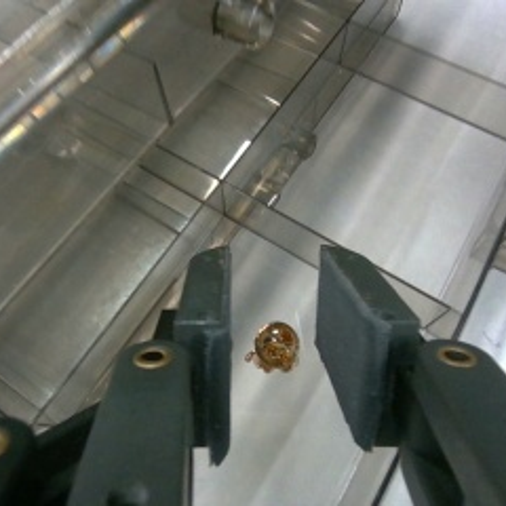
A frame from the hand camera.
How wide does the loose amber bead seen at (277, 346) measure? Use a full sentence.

In reality, the loose amber bead seen at (277, 346) is 11 mm wide.

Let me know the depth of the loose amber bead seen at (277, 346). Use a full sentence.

The estimated depth of the loose amber bead seen at (277, 346) from the camera is 105 mm.

